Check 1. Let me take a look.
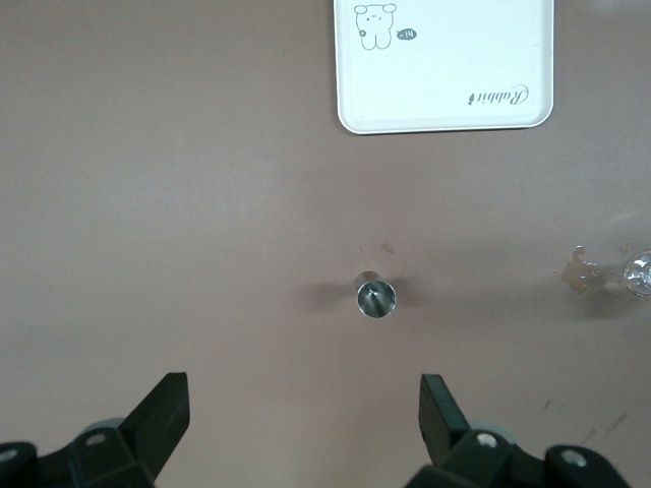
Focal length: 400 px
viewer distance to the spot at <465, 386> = 60.6 cm
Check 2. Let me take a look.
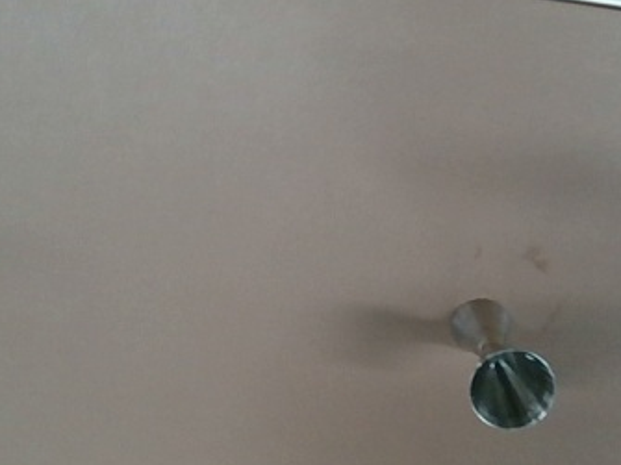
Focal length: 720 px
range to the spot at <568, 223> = 47.7 cm
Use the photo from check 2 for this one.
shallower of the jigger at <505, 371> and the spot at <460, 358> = The jigger at <505, 371>
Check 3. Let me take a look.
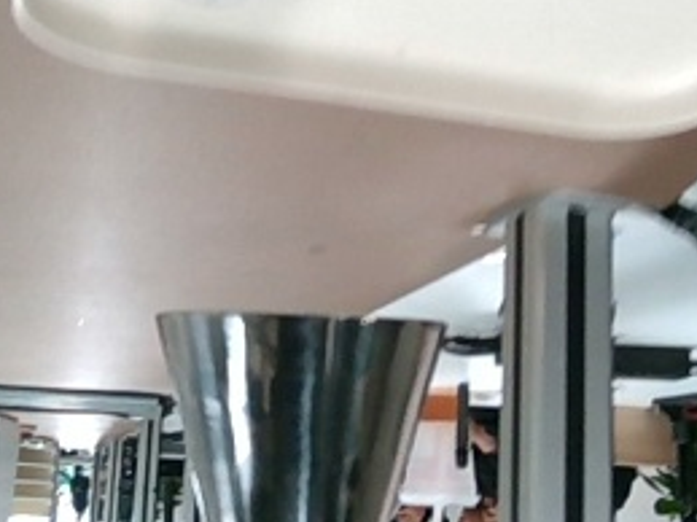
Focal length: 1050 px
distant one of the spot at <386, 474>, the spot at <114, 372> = The spot at <114, 372>
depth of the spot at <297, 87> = 34.8 cm
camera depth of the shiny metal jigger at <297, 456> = 13.0 cm
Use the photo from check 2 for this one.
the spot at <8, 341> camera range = 52.5 cm
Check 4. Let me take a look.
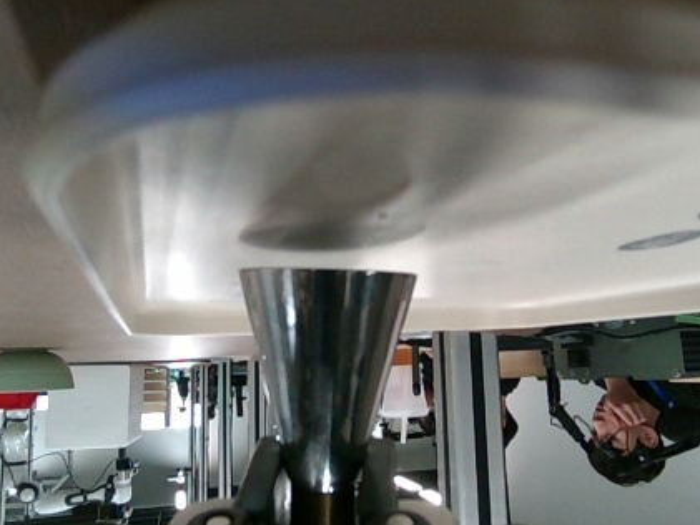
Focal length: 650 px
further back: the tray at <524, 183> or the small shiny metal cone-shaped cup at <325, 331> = The small shiny metal cone-shaped cup
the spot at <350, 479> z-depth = 13.7 cm
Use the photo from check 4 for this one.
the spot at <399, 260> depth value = 18.0 cm
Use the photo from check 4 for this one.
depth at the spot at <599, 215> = 13.3 cm
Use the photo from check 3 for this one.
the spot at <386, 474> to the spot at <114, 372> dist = 129.5 cm
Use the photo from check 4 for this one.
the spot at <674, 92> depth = 7.2 cm
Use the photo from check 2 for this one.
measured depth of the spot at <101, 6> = 47.4 cm
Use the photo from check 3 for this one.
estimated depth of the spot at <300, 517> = 13.2 cm
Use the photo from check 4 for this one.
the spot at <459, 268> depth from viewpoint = 20.7 cm
